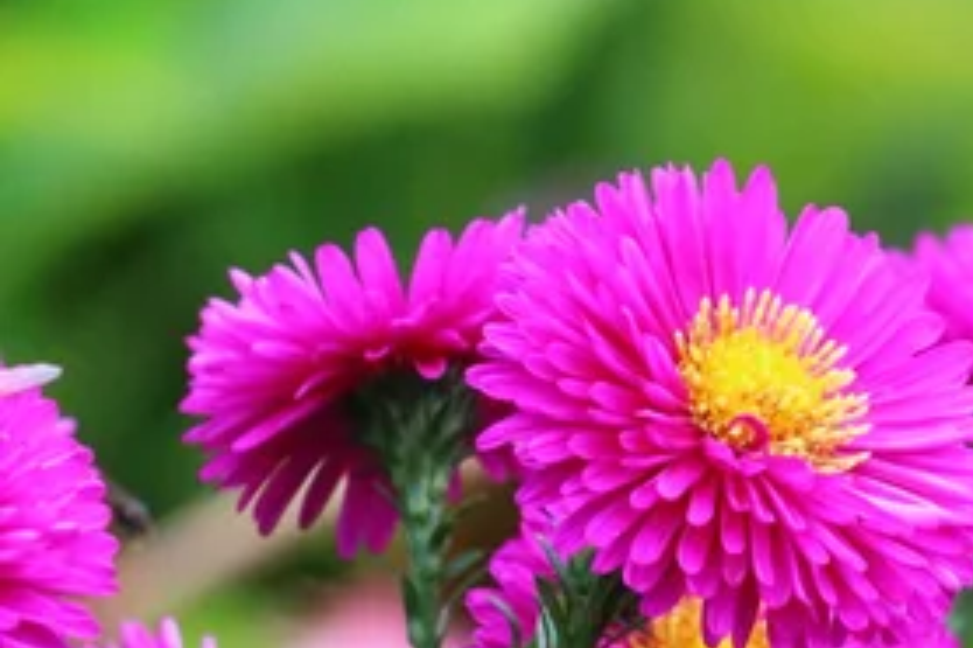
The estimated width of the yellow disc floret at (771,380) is 1.1 centimeters.
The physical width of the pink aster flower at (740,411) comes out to 3.9 centimeters.
